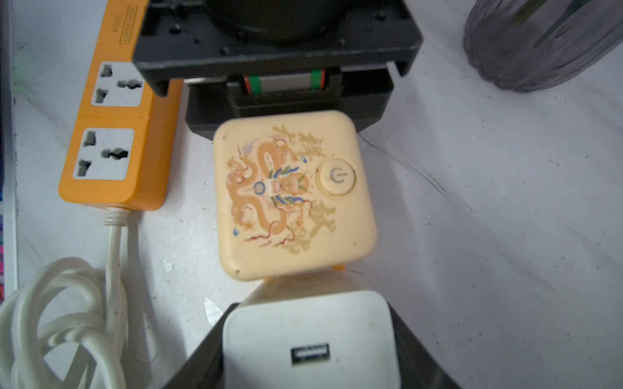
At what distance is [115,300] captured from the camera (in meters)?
0.14

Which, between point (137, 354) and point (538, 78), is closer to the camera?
point (137, 354)

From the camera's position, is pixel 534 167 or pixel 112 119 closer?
pixel 112 119

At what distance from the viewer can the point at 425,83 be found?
0.20 meters

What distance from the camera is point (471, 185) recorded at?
17.8 centimetres

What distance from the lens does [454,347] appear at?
0.15 metres

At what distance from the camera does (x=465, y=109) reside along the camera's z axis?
0.19 metres

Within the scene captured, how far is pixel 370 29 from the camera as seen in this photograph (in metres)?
0.08

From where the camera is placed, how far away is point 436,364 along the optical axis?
0.214ft

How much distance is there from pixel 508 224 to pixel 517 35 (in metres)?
0.14

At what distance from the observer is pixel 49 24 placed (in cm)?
19.9

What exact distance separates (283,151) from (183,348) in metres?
0.15

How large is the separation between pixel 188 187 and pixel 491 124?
25.9 centimetres

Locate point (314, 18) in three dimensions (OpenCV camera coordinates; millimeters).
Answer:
(2, -53, 71)

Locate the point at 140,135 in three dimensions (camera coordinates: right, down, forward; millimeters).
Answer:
(-112, -35, 146)

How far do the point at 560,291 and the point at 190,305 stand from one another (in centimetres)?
27.1
